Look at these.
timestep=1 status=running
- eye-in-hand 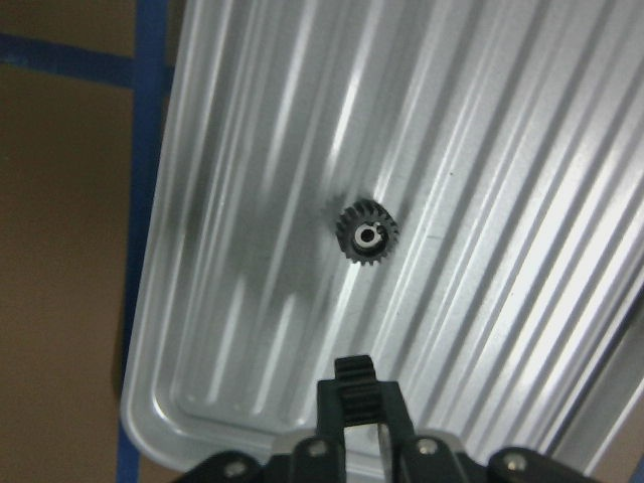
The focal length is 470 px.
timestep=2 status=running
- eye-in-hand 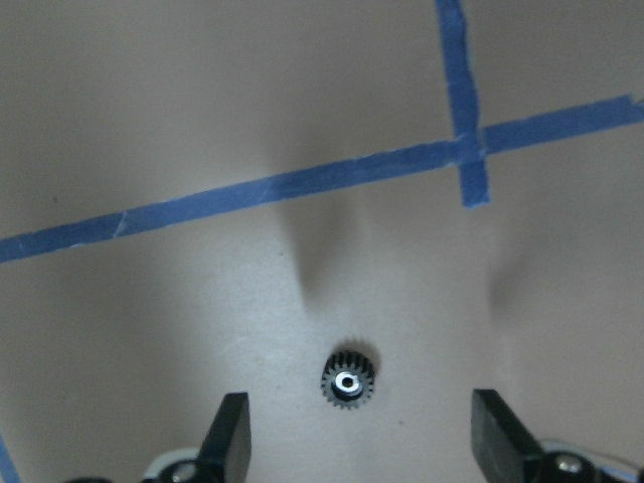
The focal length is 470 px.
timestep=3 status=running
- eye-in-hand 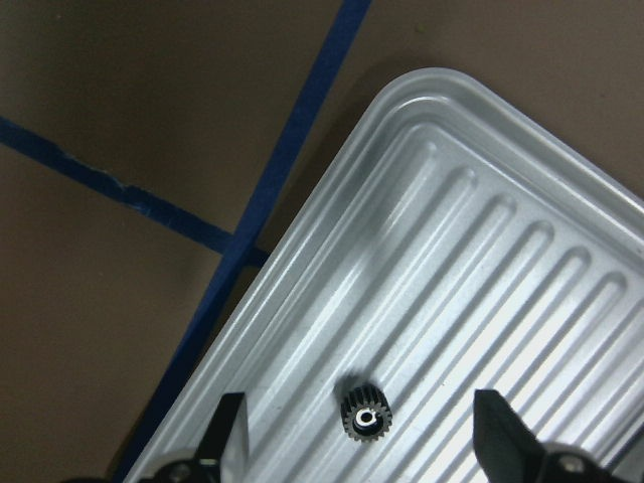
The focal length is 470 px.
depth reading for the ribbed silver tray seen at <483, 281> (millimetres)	200
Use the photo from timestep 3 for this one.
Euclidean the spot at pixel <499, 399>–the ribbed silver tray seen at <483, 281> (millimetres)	68
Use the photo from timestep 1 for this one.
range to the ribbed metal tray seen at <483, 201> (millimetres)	170
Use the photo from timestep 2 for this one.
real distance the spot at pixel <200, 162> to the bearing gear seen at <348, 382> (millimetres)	107
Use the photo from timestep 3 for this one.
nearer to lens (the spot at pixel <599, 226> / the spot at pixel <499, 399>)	spot at pixel <499, 399>
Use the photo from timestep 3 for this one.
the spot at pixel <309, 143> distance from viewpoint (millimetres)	190
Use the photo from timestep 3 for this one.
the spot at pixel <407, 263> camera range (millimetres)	198
